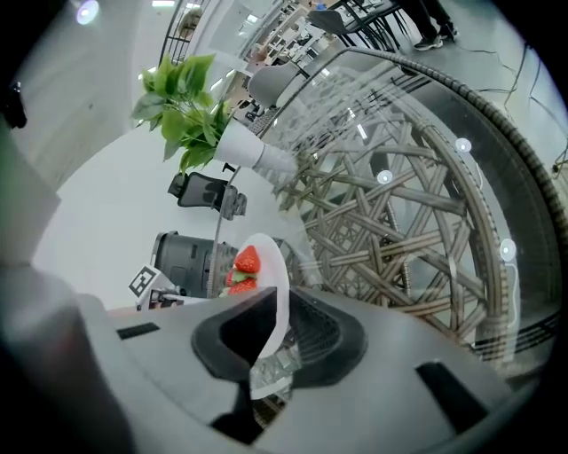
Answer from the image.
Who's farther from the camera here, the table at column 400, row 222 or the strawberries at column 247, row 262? The strawberries
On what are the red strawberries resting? On a white plate.
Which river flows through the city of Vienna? The Danube.
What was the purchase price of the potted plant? The photo cannot show that.
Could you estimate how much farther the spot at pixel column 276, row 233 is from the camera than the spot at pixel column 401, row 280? 4.8 inches
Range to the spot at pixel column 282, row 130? 9.9 inches
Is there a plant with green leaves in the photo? Yes, there is.
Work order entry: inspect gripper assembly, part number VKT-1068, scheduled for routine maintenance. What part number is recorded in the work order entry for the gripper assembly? VKT-1068
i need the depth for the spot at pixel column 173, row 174 63.9 inches
